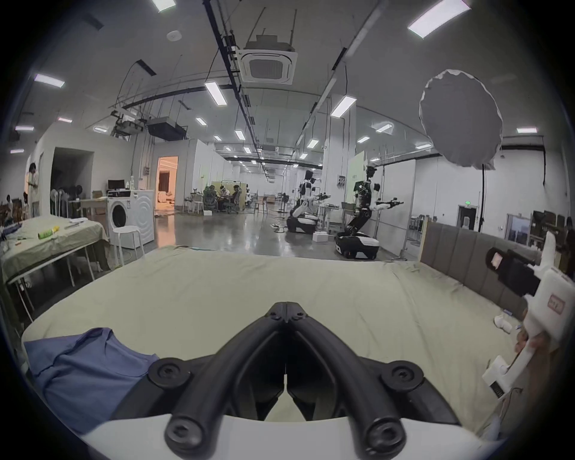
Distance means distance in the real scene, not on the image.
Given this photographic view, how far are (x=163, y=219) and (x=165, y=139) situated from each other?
13.355ft

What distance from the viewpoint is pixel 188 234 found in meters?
3.094

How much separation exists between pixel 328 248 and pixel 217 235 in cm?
219.7

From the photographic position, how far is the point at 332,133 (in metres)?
5.785

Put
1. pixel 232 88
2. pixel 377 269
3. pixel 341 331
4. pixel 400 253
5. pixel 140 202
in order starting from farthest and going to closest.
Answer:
pixel 232 88, pixel 400 253, pixel 140 202, pixel 377 269, pixel 341 331

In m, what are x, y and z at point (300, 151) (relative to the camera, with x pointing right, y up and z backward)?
(0.630, 3.928, -7.859)

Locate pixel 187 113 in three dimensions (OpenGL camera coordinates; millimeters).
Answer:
(-4844, 5709, -5982)

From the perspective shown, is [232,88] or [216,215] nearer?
[232,88]

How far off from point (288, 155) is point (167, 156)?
5.780 metres

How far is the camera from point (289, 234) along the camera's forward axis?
4057 mm

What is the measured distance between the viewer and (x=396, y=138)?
679.5 cm

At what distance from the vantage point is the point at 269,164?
25.105 ft

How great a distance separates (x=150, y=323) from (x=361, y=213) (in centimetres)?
284.7

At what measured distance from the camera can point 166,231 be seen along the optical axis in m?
3.088

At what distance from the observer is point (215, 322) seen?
1.360ft

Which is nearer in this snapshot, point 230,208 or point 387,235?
point 387,235

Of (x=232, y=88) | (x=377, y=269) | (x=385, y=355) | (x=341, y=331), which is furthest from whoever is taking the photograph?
(x=232, y=88)

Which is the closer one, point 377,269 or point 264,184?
point 377,269

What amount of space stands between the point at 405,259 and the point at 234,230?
3688 mm

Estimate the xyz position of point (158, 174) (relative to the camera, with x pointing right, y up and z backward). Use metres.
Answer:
(-5.768, 2.528, -5.898)

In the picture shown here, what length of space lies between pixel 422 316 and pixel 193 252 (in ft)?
3.949

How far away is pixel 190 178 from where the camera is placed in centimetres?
612.3

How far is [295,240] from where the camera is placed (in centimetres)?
356.5
